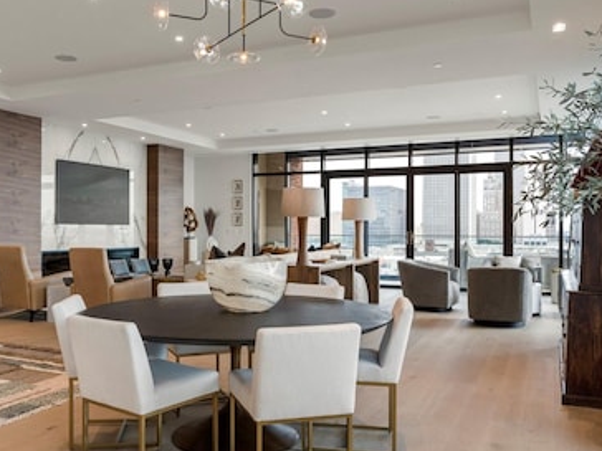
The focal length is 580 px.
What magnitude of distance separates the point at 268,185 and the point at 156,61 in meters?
6.74

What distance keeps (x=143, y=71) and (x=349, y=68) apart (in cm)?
229

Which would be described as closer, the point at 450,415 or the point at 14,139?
the point at 450,415

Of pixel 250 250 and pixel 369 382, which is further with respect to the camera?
pixel 250 250

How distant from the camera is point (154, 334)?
97.1 inches

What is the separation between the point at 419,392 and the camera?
418cm

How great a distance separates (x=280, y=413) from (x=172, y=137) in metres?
8.88

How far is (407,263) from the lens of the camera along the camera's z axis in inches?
320

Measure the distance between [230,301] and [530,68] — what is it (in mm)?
4493

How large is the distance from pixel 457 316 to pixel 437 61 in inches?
139

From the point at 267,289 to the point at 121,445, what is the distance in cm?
108

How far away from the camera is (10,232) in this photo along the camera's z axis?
7.64 meters

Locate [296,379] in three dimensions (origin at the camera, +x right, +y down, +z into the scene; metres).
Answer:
(-0.02, 0.62, 2.33)

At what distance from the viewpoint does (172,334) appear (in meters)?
2.46

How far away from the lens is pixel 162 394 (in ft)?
8.04

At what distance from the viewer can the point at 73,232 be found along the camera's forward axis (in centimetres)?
934

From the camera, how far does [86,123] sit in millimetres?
8785

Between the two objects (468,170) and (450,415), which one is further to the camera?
(468,170)

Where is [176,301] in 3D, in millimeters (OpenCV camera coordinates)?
(-759, 460, 3464)

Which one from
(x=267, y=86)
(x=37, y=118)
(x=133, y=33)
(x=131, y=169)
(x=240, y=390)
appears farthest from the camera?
(x=131, y=169)

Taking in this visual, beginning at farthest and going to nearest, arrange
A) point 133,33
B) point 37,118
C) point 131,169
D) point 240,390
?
point 131,169
point 37,118
point 133,33
point 240,390

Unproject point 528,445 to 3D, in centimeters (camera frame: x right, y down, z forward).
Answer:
(120, 117, 321)

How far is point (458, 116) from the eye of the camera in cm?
966
